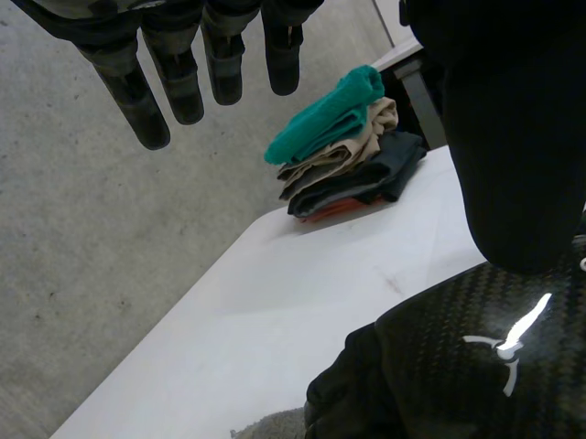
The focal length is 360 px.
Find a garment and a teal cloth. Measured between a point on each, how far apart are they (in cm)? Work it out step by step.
Garment: at (346, 153), depth: about 58.1 cm
Teal cloth: at (336, 118), depth: about 55.0 cm
Gap in the image plane: about 5.1 cm
Depth gap = 58.1 - 55.0 = 3.1 cm
Straight-line distance = sqrt(gap in the image plane^2 + depth gap^2) = sqrt(5.1^2 + 3.1^2) = 6.0 cm
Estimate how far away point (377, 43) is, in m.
2.258
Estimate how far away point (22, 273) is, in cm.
56.2
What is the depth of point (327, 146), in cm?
58.3
